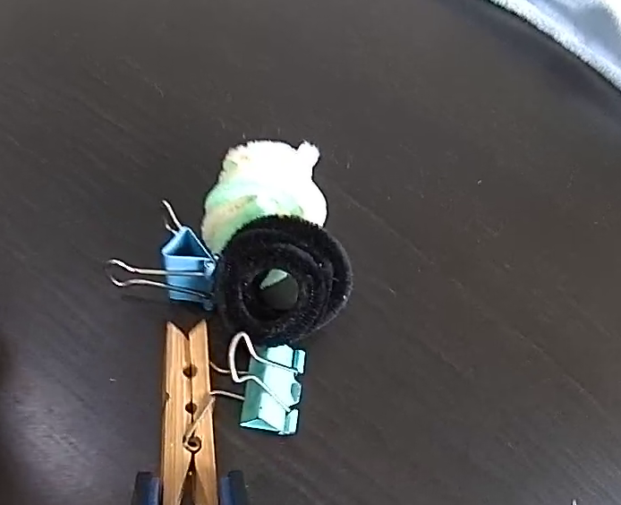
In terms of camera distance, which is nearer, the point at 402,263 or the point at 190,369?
the point at 190,369

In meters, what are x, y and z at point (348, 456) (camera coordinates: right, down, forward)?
(0.013, 0.058, 0.153)

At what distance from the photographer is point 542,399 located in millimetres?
179

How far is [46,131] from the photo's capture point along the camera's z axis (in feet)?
0.624

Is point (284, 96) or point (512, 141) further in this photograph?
point (512, 141)

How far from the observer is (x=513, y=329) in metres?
0.190

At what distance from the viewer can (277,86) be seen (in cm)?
22.5

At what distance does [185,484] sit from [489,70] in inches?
9.70

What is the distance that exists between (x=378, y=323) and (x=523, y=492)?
7.4 centimetres

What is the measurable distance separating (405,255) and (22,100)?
160 millimetres

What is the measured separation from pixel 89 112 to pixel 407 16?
175mm

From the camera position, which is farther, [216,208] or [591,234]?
[591,234]

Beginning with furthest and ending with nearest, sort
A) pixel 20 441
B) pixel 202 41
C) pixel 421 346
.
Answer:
pixel 202 41 > pixel 421 346 > pixel 20 441

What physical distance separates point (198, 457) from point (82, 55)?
0.590ft

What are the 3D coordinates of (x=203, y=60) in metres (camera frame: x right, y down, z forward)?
(-0.042, -0.084, 0.225)

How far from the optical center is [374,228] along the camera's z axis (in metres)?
0.197

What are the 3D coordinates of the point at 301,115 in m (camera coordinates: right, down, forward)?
(-0.002, -0.055, 0.218)

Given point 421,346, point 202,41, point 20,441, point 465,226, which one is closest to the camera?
point 20,441

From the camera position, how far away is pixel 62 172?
0.182 m

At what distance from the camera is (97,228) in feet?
0.568

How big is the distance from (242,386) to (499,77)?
211 mm

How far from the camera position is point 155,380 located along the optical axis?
0.152 m

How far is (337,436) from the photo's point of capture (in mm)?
156
